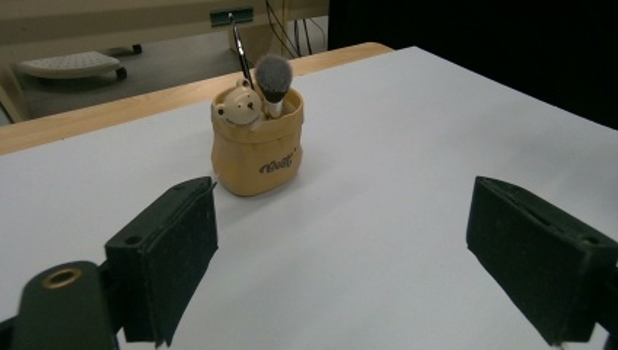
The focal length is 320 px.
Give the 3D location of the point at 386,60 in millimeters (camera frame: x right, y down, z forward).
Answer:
(138, -205, 565)

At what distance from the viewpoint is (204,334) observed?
198 millimetres

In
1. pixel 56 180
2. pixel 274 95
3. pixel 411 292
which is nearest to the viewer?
pixel 274 95

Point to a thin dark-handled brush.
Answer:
(241,48)

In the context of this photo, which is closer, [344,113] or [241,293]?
[241,293]

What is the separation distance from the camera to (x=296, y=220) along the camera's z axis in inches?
10.76

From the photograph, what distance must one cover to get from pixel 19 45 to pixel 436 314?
144.5 centimetres

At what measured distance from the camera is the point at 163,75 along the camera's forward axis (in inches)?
68.50

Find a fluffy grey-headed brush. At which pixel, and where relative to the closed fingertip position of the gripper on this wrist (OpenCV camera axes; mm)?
[274, 79], offset (-31, -66, 82)

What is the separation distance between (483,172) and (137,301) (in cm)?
36.1

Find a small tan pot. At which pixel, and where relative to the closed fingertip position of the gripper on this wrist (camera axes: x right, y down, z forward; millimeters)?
(257, 149), offset (-52, -28, 142)

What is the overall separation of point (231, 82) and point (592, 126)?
52.8 centimetres

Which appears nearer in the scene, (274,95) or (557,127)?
(274,95)

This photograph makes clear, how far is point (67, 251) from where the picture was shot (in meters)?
0.234

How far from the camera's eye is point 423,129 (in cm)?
40.2

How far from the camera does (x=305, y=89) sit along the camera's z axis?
458mm

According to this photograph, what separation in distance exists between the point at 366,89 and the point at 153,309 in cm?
45.3

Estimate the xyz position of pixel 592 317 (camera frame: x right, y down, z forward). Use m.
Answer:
(0.058, 0.029, 0.064)

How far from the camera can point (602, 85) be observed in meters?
0.877

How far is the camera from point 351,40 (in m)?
1.495
